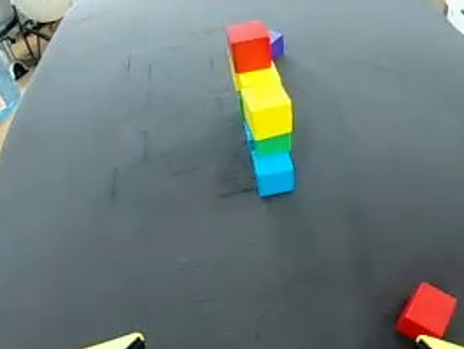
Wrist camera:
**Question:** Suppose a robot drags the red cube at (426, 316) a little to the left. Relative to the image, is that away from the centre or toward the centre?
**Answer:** Toward the centre

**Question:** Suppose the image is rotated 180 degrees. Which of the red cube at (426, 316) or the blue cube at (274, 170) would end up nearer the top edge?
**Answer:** The red cube

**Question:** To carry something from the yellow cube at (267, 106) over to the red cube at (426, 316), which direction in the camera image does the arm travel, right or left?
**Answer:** Right

